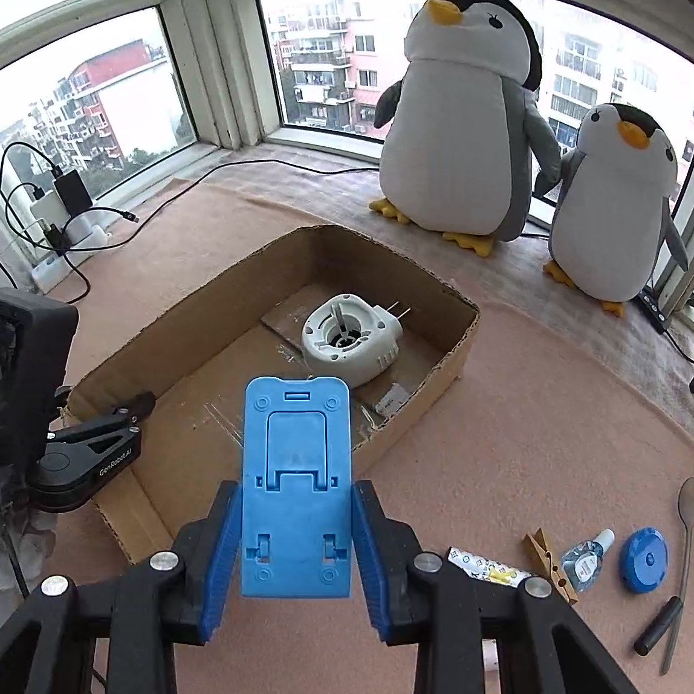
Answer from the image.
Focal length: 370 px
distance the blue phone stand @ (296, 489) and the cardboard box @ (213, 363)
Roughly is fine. 21 centimetres.
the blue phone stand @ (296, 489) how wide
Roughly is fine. 3 centimetres.
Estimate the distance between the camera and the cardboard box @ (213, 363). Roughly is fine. 31 centimetres.
